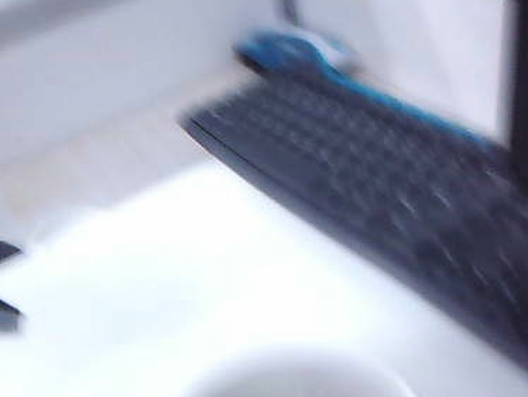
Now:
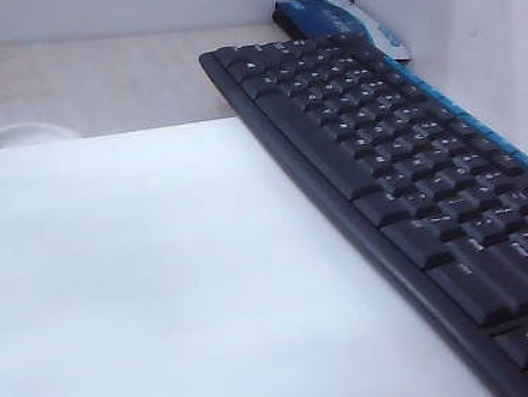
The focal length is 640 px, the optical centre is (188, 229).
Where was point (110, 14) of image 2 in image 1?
[104, 104]
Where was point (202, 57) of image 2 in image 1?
[179, 119]
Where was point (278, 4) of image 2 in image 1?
[235, 46]
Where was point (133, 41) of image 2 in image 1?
[128, 118]
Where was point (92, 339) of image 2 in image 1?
[146, 354]
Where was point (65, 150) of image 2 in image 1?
[95, 226]
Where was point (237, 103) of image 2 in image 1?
[213, 149]
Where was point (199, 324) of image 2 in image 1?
[218, 321]
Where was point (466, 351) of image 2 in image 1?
[409, 283]
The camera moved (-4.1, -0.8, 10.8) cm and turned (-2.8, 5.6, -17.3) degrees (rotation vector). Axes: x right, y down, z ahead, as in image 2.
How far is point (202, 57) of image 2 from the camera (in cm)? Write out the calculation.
In image 1: (179, 119)
Lens distortion: small
Corrected for the turn = (179, 119) rotated by (2.8, -5.6, 17.3) degrees = (155, 79)
Shift in x = 155 − 202 = -47 px
Pixels from centre = 155 − 188 = -33 px
Depth = (focal length × move right − pixels from centre × move ahead) ÷ shift = (640 × (-4.1) − (-33) × 10.8) ÷ (-47) = (-2624 − (-356.4)) ÷ (-47) = -2267.6 ÷ (-47) = 48.2 cm
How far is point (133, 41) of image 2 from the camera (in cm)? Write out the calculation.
In image 1: (128, 118)
Lens distortion: small
Corrected for the turn = (128, 118) rotated by (2.8, -5.6, 17.3) degrees = (106, 62)
Shift in x = 106 − 133 = -27 px
Pixels from centre = 106 − 188 = -82 px
Depth = (focal length × move right − pixels from centre × move ahead) ÷ shift = (640 × (-4.1) − (-82) × 10.8) ÷ (-27) = (-2624 − (-885.6)) ÷ (-27) = -1738.4 ÷ (-27) = 64.4 cm
